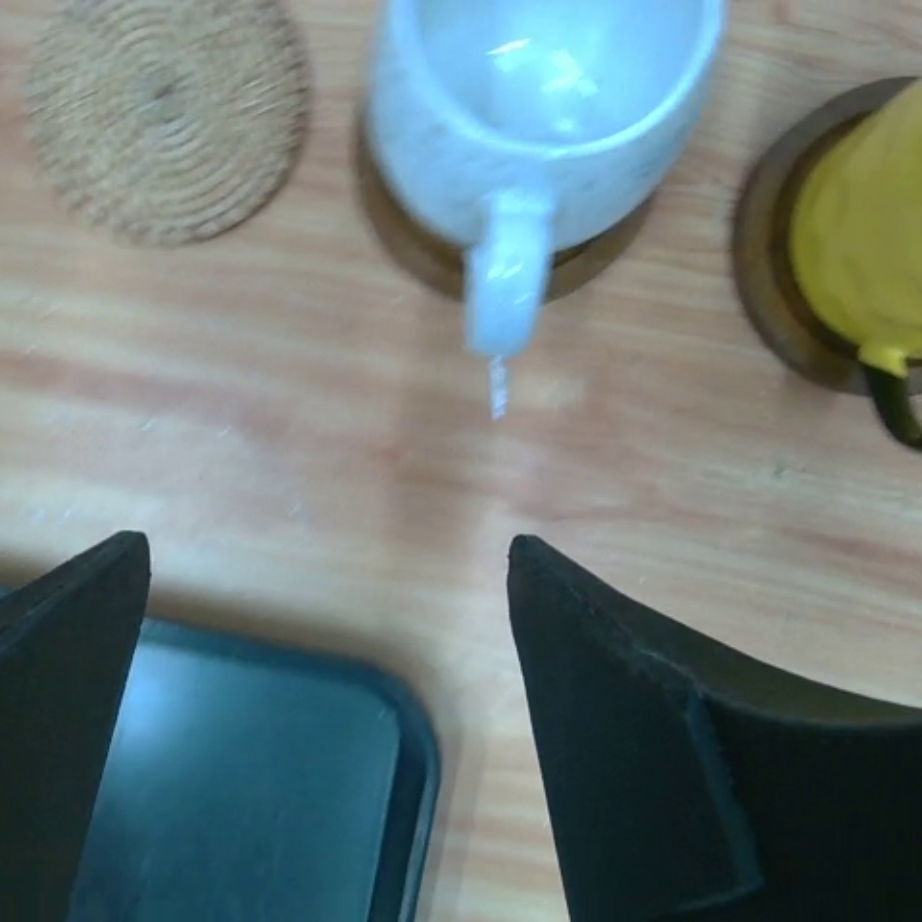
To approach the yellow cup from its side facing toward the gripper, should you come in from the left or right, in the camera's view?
Left
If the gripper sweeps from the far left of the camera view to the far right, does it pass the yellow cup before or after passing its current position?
After
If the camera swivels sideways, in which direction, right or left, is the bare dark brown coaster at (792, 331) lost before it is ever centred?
Left
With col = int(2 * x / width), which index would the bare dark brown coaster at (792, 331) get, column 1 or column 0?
Column 1
